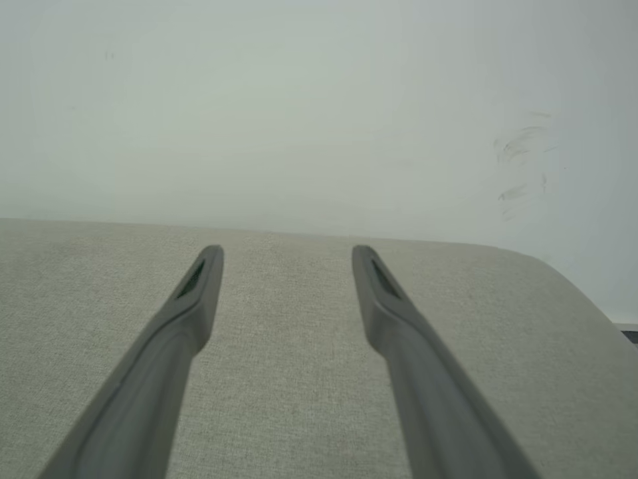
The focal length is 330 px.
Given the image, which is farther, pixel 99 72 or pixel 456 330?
pixel 99 72

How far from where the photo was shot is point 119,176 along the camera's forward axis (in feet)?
2.09

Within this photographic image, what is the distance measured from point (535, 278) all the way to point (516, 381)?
7.95 inches

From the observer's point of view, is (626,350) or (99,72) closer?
(626,350)

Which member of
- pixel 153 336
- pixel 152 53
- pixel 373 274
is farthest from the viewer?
pixel 152 53

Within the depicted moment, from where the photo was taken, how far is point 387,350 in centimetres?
8.1

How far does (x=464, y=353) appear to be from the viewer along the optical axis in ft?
1.03

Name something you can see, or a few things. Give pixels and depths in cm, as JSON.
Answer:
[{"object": "desk", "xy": [26, 299], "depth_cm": 31.9}]

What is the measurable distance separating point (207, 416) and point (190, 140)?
51.7 cm

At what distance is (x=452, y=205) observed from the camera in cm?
66.4

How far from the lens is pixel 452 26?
1.704ft

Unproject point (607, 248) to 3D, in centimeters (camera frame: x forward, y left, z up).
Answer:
(70.9, -59.4, -1.9)

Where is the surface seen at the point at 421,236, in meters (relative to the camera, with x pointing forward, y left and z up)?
(0.699, -0.210, 0.007)

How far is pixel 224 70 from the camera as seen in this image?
54.5 cm

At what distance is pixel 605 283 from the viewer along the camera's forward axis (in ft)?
2.46

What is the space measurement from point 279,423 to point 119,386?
20.8cm

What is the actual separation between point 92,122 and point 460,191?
733 mm

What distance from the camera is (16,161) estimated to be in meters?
0.62
